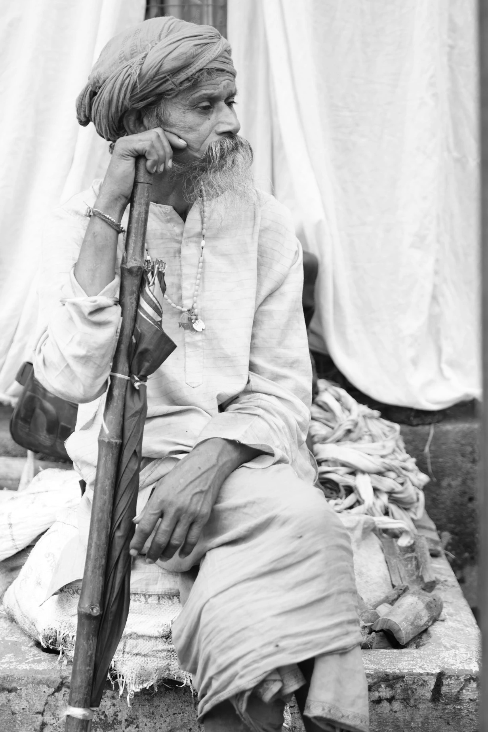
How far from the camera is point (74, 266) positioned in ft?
7.51

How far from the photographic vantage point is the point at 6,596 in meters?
2.84

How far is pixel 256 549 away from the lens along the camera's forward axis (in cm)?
211

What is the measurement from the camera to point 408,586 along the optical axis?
2.99m

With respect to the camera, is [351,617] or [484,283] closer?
[484,283]

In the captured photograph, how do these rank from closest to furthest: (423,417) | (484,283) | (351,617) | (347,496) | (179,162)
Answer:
(484,283) < (351,617) < (179,162) < (347,496) < (423,417)

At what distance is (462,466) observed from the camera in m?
4.00

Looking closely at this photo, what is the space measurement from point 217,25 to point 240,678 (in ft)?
9.33

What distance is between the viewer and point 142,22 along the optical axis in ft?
7.93

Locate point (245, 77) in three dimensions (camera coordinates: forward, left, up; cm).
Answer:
(377, -1, 113)

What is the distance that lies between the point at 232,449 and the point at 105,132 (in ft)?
2.87

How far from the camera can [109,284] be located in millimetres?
2195

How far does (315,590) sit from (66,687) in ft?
2.73

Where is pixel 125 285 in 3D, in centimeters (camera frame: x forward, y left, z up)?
(218, 27, 18)

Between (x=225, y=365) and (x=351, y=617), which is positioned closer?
(x=351, y=617)

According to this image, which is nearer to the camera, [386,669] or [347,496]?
[386,669]

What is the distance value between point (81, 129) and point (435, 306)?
153 cm

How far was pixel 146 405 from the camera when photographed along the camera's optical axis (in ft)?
7.27

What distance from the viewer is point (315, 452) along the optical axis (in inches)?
136

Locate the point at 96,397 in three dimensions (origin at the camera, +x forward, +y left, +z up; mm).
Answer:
(2320, 352, -76)

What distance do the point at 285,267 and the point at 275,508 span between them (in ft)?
2.45

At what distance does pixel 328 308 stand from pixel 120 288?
5.52 feet

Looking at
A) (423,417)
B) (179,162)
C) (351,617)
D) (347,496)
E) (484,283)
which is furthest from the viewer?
(423,417)
